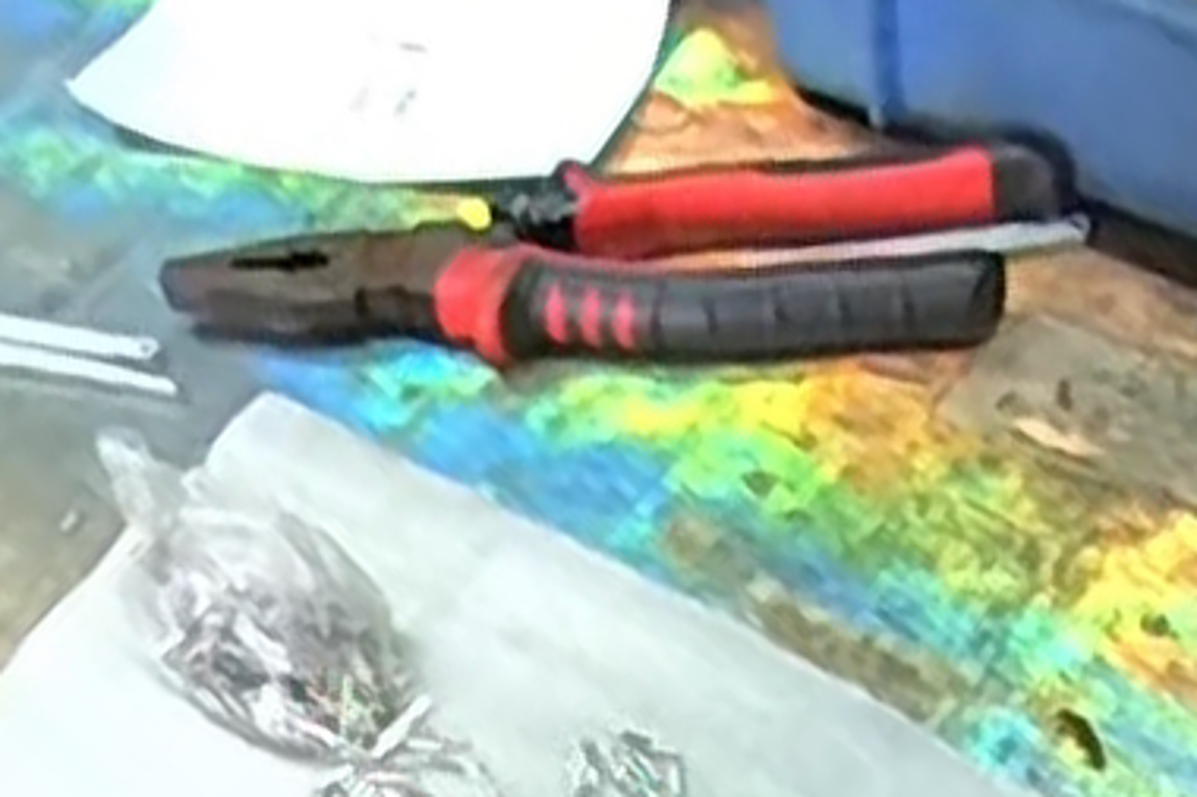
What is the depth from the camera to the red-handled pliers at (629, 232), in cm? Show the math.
Edge pixels: (169, 260), (1048, 220)
Actual span across the view ≈ 21.8 cm
Span in the image = √((1048 - 169)² + (260 - 220)²) = 880 px
Focal length ≈ 2160 px
Distance = focal length × actual span / span in the image = 2160 × 21.8 / 880 = 53.5 cm
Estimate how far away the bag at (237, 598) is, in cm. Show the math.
Edge pixels: (103, 432), (394, 745)
Actual span across the view ≈ 9.1 cm
Span in the image = √((394 - 103)² + (745 - 432)²) = 427 px
Distance = focal length × actual span / span in the image = 2160 × 9.1 / 427 = 46.0 cm
